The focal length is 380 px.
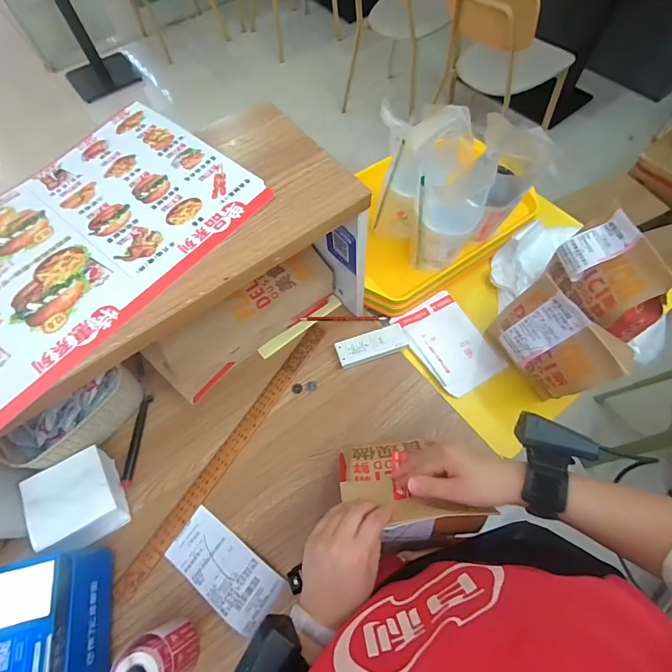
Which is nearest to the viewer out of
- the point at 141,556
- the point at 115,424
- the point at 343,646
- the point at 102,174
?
the point at 343,646

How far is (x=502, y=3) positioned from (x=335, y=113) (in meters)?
1.140

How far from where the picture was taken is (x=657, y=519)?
30.7 centimetres

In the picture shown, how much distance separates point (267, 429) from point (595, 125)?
2172 millimetres

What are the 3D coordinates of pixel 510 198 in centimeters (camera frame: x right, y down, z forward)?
(27.3, -21.5, 58.9)

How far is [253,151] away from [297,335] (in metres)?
0.315

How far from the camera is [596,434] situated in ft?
4.019

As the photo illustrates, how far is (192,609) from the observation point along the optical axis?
511mm

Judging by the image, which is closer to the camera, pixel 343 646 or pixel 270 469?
pixel 343 646

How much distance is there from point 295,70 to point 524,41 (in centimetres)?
154.0

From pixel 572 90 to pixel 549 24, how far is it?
36.0 centimetres

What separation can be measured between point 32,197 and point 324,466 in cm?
53.3

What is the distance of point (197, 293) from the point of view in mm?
388

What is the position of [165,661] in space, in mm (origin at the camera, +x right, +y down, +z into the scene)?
(-194, 370, 428)

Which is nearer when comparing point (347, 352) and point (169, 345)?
point (169, 345)

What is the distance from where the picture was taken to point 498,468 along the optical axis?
37.3 cm

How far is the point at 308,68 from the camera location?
231.1 centimetres

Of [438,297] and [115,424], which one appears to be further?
[438,297]

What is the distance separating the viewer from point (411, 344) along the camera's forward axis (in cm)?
66.6

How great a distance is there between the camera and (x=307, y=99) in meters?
2.172

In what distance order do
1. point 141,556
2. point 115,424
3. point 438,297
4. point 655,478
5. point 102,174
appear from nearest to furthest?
1. point 102,174
2. point 141,556
3. point 115,424
4. point 438,297
5. point 655,478

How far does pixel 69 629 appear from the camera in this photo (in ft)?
1.461

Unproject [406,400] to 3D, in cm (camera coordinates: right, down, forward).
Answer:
(11.5, 10.6, 61.5)
